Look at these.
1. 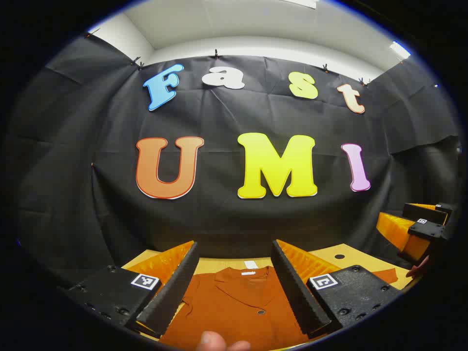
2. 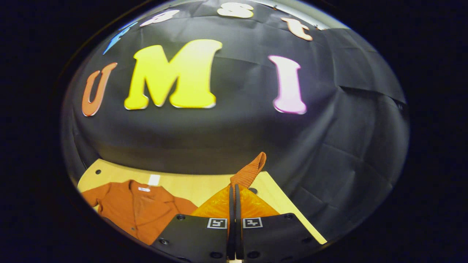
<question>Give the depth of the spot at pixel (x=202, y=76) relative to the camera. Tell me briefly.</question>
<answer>Roughly 12.9in from the viewpoint.</answer>
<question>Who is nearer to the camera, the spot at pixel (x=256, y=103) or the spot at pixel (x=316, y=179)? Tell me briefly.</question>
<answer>That's the spot at pixel (x=256, y=103).</answer>
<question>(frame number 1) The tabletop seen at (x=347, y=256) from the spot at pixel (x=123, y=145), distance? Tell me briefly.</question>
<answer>Around 47.6in.</answer>
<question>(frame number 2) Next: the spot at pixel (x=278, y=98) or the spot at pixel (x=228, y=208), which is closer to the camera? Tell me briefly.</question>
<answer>The spot at pixel (x=228, y=208), by the look of it.</answer>
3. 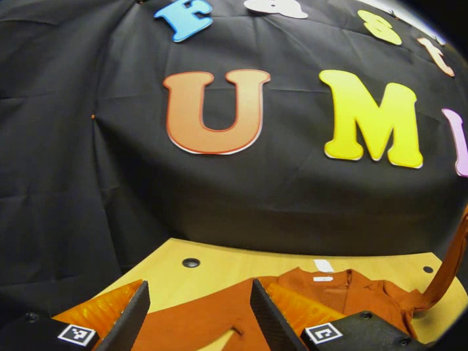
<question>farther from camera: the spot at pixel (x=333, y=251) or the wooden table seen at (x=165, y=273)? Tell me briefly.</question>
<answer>That would be the spot at pixel (x=333, y=251).</answer>
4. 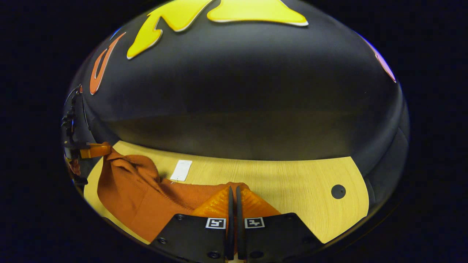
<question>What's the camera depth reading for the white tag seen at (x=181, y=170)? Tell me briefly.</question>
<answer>11.4in or so.</answer>
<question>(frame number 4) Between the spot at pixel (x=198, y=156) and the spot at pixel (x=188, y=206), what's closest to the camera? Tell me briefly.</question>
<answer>The closer one is the spot at pixel (x=188, y=206).</answer>
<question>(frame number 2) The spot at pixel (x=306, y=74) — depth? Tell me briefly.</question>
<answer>16.0in or so.</answer>
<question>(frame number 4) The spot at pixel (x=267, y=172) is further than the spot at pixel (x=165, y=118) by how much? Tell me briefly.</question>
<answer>Around 2.2in, I think.</answer>
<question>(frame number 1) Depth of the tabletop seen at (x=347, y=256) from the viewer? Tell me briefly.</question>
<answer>Looks like 18.8in.</answer>
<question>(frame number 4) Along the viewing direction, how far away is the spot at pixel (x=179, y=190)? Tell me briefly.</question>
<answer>Roughly 8.4in.</answer>
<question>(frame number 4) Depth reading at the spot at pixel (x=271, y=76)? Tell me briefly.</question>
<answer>Depth: 5.4in.</answer>
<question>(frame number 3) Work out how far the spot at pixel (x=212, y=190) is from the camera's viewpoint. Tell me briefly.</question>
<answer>Somewhere near 22.9in.</answer>
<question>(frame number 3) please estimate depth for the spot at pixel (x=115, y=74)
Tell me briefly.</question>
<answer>It's roughly 23.2in from the lens.</answer>
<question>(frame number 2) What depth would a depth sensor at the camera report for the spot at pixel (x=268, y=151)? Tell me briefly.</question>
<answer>Estimated at 20.5in.</answer>
